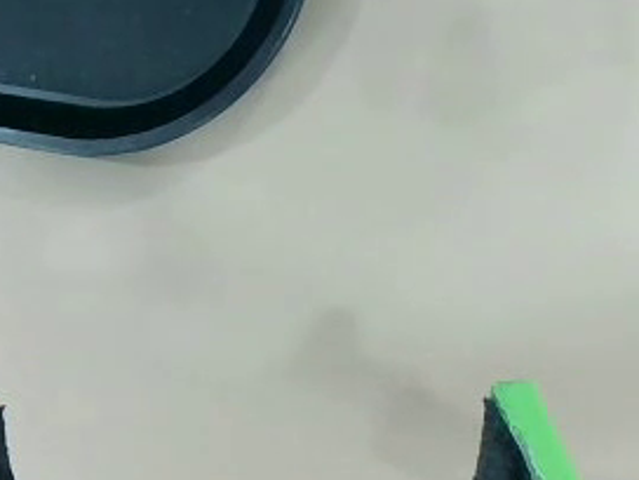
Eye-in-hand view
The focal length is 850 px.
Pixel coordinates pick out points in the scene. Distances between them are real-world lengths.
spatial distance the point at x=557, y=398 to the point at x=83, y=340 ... 132 millimeters
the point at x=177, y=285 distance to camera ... 231 millimeters
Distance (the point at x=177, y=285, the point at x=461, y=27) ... 104 millimeters
